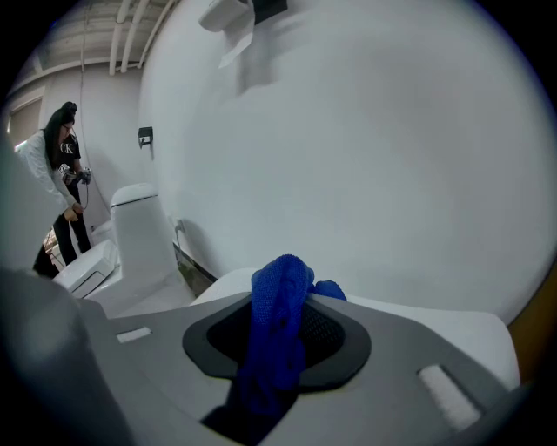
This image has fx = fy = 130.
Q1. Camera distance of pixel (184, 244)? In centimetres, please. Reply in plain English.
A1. From where the picture was taken, pixel (184, 244) is about 81.9 cm away.

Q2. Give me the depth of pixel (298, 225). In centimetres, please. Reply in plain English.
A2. The range from the camera to pixel (298, 225) is 26.8 cm.

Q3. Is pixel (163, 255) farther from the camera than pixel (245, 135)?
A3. Yep.

